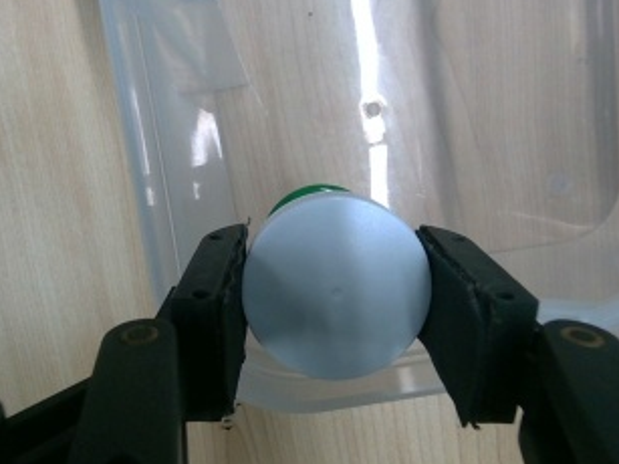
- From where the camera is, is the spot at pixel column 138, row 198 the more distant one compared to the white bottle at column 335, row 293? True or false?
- True.
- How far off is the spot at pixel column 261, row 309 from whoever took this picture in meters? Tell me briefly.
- That's 0.089 m.
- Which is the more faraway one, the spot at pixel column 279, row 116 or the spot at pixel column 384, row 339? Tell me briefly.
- the spot at pixel column 279, row 116
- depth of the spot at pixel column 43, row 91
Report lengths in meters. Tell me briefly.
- Looks like 0.187 m.
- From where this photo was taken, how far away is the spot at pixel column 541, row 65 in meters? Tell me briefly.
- I'd estimate 0.195 m.
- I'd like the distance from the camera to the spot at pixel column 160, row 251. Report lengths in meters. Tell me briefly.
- Somewhere near 0.198 m.
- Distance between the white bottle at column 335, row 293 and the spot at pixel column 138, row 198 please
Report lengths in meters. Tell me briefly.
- Just about 0.137 m.
